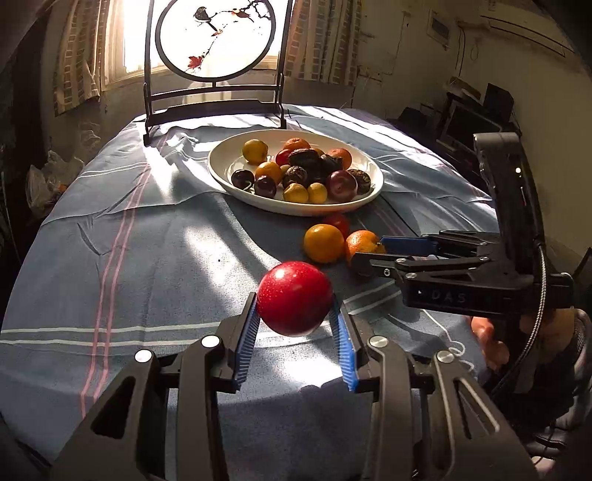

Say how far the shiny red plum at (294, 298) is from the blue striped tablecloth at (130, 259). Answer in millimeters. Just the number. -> 187
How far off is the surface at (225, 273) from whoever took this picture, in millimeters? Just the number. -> 195
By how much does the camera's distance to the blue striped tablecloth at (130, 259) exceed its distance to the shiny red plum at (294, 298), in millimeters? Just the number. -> 85
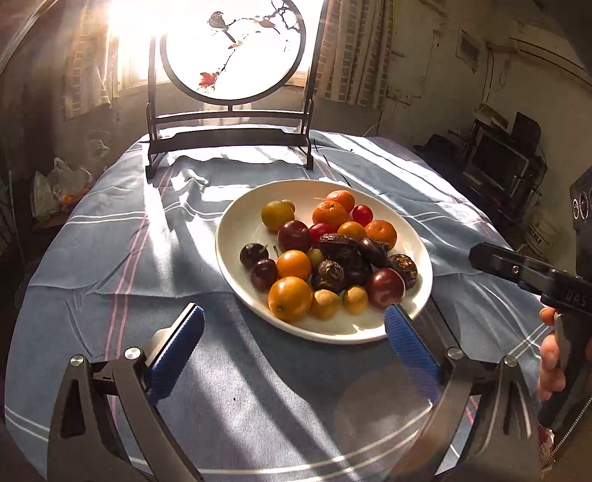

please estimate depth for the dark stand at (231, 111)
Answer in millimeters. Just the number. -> 405
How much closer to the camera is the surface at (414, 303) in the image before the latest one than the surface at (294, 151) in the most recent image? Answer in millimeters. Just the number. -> 431
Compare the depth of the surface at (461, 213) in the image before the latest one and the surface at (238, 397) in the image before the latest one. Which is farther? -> surface at (461, 213) in the image before the latest one
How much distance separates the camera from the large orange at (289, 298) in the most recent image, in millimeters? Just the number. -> 178
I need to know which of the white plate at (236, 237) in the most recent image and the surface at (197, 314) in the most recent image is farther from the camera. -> white plate at (236, 237) in the most recent image
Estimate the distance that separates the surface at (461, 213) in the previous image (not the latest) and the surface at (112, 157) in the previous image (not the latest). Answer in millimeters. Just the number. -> 687
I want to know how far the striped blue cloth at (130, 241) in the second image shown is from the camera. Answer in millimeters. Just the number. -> 242
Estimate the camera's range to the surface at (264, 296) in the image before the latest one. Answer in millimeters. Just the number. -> 107
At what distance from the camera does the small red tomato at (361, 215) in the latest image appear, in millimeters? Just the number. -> 300
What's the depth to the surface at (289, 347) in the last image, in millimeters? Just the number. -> 182
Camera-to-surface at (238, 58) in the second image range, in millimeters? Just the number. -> 335
